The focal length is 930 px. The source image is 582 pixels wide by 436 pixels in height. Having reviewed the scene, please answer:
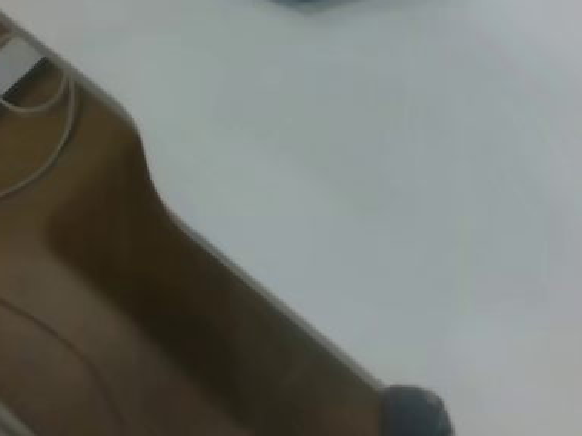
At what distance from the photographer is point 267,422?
1084 mm

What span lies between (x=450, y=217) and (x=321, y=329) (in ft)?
0.248

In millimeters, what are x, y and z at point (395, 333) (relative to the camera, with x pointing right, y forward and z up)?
(44, 397, -49)

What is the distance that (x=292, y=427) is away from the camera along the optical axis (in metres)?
1.080

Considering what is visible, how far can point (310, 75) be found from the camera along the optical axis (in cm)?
44.1

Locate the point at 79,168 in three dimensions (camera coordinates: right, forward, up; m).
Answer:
(-0.277, 1.215, 0.065)

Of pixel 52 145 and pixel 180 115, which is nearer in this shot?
pixel 180 115

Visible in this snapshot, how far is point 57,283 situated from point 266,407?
0.307 meters

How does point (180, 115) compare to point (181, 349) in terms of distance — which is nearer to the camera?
point (180, 115)

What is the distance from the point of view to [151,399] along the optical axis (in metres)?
1.104

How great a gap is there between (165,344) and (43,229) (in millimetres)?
225

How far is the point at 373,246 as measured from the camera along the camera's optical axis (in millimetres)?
410

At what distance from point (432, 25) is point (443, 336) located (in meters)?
0.150

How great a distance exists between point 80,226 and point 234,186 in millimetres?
802

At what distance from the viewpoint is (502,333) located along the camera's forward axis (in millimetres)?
393

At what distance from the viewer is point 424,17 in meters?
0.447

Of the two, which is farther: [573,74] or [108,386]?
[108,386]

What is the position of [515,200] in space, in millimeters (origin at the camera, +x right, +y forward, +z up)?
(98, 412, 8)

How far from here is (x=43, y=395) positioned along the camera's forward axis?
3.672 ft

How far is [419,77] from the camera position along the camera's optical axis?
0.436 meters

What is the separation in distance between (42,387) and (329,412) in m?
0.345
